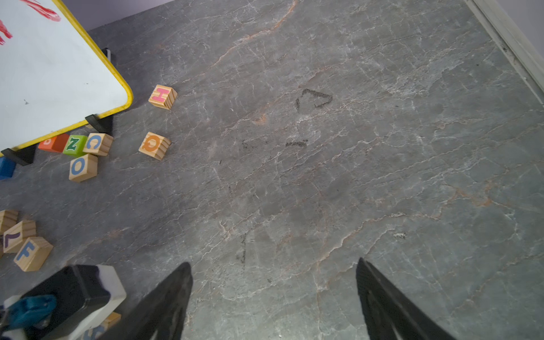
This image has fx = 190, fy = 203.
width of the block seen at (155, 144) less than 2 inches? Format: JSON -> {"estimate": true}
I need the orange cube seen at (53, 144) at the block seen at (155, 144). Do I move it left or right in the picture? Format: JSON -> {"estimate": "right"}
